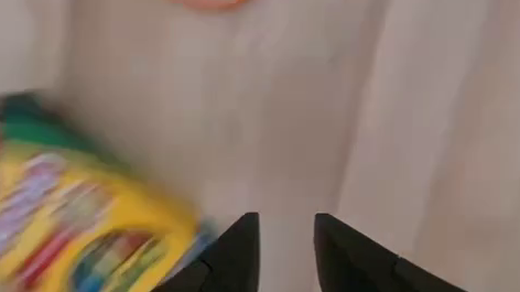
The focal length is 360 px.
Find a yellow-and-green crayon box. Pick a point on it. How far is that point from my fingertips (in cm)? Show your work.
Where the fingertips would meet: pixel (289, 231), depth: about 11.0 cm
Yellow-and-green crayon box: pixel (45, 213), depth: about 14.1 cm
Ahead = object depth - fingertip depth = 14.1 - 11.0 = 3.1 cm
Right of the fingertips: about -9.4 cm
Down from the fingertips: about -0.2 cm
Total distance = sqrt(ahead^2 + right^2 + down^2) = sqrt(3.1^2 + (-9.4)^2 + (-0.2)^2) = 9.9 cm
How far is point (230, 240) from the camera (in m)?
0.085
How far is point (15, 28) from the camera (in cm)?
15.0
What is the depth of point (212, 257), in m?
0.076
